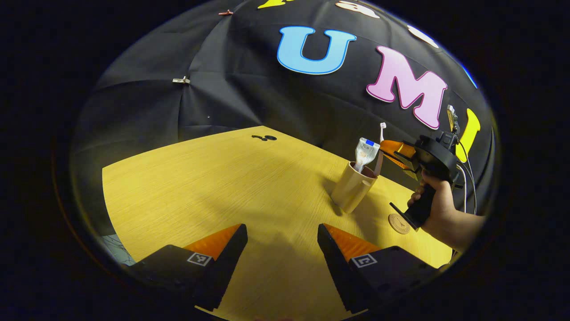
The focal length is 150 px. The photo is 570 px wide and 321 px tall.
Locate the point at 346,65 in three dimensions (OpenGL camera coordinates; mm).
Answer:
(231, 419, -368)

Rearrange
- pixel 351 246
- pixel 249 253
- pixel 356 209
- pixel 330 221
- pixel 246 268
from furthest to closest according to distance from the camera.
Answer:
pixel 356 209
pixel 330 221
pixel 249 253
pixel 246 268
pixel 351 246

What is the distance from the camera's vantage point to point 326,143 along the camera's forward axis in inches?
23.84

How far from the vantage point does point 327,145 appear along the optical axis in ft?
1.986

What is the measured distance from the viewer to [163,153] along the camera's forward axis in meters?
0.281

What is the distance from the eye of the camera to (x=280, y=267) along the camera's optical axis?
14.2 centimetres

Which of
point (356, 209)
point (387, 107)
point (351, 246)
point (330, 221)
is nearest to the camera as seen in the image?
point (351, 246)

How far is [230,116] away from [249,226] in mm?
667

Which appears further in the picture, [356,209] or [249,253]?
[356,209]

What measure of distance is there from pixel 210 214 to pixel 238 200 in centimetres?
5.9

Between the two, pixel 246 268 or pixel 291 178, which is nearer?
pixel 246 268

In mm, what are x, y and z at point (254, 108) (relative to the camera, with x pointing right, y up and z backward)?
(-156, 326, -661)

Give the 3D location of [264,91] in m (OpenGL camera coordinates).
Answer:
(-0.096, 0.391, -0.587)

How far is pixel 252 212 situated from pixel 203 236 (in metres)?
0.096

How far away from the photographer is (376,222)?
26.2cm

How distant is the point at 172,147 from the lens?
0.320 meters

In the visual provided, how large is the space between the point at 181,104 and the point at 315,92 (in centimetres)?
67.4

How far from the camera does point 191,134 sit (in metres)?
0.647

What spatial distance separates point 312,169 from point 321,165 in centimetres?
5.9

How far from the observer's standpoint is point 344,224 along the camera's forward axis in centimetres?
24.3

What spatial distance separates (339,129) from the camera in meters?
0.541

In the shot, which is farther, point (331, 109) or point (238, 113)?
point (238, 113)

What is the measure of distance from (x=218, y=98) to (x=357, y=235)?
32.84 inches
